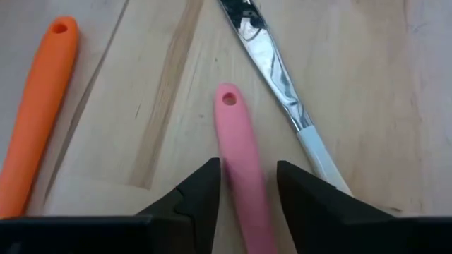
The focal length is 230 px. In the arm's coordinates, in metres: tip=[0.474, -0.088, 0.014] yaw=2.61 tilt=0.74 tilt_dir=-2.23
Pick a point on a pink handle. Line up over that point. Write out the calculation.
Pink handle: pixel (240, 169)
Where the gripper would land: (249, 169)
Offset right in the image: about -0.005 m
Offset up in the image: about -0.002 m
Image right, in the arm's axes = (cos(yaw), sin(yaw)) = (cos(2.61), sin(2.61)) = (-0.862, 0.507)
Image up, in the arm's axes = (-sin(yaw), cos(yaw)) = (-0.507, -0.862)
Move = offset right * image right + offset up * image up = -0.005 * (-0.862, 0.507) + (-0.002) * (-0.507, -0.862) = (0.005, -0.001) m
New position = tip + move = (0.474, -0.088) + (0.005, -0.001) = (0.479, -0.089) m
Distance to move = sqrt(0.005^2 + (-0.001)^2) = 0.005 m
Lined up to begin with (within 0.02 m)? 0.005 < 0.02, so yes
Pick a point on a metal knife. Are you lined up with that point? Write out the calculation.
Metal knife: pixel (272, 70)
Where the gripper would land: (249, 169)
Offset right in the image: about 0.012 m
Offset up in the image: about 0.050 m
Image right, in the arm's axes = (cos(yaw), sin(yaw)) = (cos(2.61), sin(2.61)) = (-0.862, 0.507)
Image up, in the arm's axes = (-sin(yaw), cos(yaw)) = (-0.507, -0.862)
Move = offset right * image right + offset up * image up = 0.012 * (-0.862, 0.507) + 0.050 * (-0.507, -0.862) = (-0.036, -0.037) m
New position = tip + move = (0.474, -0.088) + (-0.036, -0.037) = (0.438, -0.125) m
Distance to move = sqrt((-0.036)^2 + (-0.037)^2) = 0.052 m
Lined up (within 0.02 m)? 0.052 >= 0.02, so no
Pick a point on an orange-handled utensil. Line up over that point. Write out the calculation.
Orange-handled utensil: pixel (39, 113)
Where the gripper would land: (249, 169)
Offset right in the image: about -0.093 m
Offset up in the image: about 0.021 m
Image right, in the arm's axes = (cos(yaw), sin(yaw)) = (cos(2.61), sin(2.61)) = (-0.862, 0.507)
Image up, in the arm's axes = (-sin(yaw), cos(yaw)) = (-0.507, -0.862)
Move = offset right * image right + offset up * image up = -0.093 * (-0.862, 0.507) + 0.021 * (-0.507, -0.862) = (0.070, -0.065) m
New position = tip + move = (0.474, -0.088) + (0.070, -0.065) = (0.544, -0.153) m
Distance to move = sqrt(0.070^2 + (-0.065)^2) = 0.096 m
Lined up to begin with (within 0.02 m)? 0.096 >= 0.02, so no
